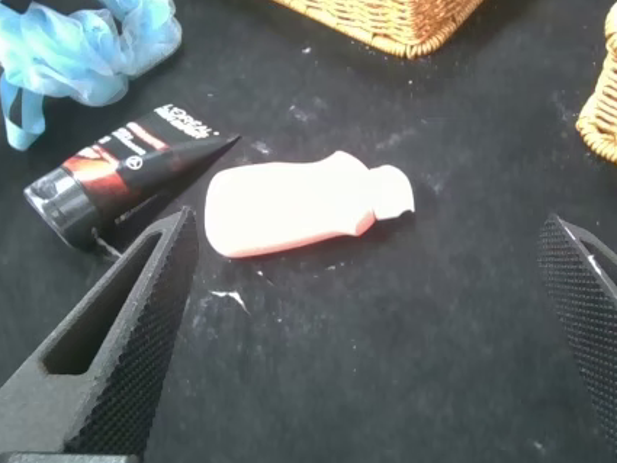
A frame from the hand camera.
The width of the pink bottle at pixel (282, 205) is 4.6 centimetres.
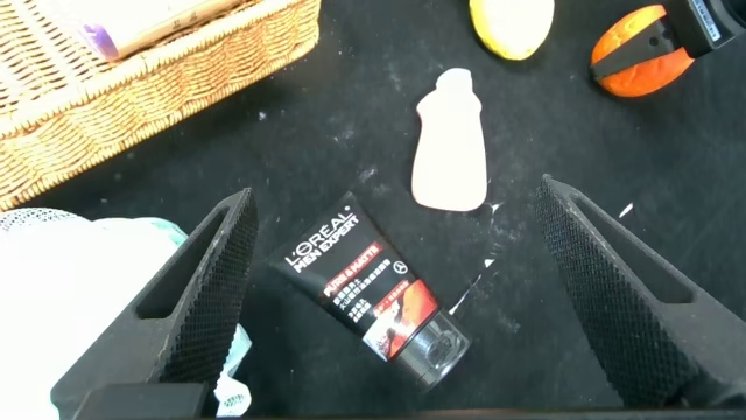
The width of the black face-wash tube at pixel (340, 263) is 5.1 centimetres.
